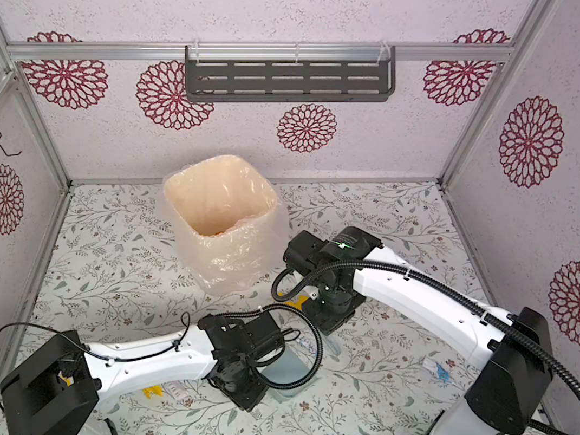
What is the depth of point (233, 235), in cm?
78.2
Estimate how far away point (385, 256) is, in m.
0.547
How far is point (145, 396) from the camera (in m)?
0.834
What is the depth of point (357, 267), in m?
0.542
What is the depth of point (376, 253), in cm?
55.2
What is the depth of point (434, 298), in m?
0.491
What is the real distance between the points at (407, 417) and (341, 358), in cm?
16.6
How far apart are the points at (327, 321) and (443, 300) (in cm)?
24.4
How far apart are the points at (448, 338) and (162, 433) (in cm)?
58.3
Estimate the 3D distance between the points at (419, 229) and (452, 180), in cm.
24.9
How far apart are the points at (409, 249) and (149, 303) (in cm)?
69.7
